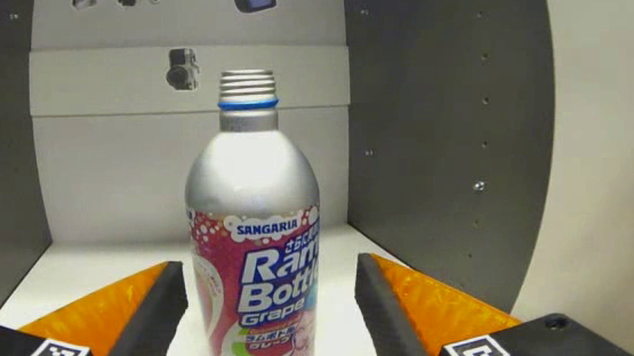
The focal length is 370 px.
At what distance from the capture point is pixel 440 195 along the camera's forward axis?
0.25m

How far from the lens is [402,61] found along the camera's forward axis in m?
0.27

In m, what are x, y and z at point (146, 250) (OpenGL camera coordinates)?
(-0.170, -0.094, -0.346)

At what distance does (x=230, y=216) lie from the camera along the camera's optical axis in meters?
0.14

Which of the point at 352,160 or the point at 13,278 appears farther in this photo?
the point at 352,160

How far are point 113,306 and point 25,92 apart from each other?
1.013 feet

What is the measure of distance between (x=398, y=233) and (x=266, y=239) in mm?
199

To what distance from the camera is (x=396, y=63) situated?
0.28 meters

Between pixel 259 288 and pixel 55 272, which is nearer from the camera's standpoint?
pixel 259 288

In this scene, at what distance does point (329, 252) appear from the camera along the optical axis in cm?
34.8

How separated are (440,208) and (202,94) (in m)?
0.24

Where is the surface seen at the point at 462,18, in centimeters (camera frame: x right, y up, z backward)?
(9.4, 10.5, -19.5)

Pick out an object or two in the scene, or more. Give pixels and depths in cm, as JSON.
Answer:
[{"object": "bottle", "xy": [254, 253], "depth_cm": 14.3}]

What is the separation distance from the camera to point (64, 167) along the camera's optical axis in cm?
31.3

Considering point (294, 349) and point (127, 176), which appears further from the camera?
point (127, 176)

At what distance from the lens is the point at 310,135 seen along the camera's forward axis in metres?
0.38

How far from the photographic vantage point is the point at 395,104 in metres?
0.29

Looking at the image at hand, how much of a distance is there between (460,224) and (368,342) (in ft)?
0.34
